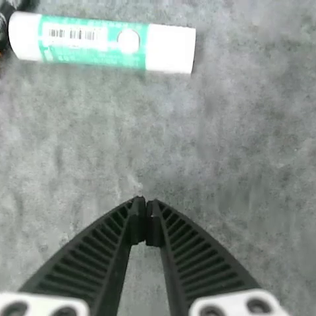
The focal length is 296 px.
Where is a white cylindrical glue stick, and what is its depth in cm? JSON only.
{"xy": [101, 43], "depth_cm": 12.6}
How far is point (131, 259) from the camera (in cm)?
13.3
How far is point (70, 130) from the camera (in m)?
0.14
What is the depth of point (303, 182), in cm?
13.8
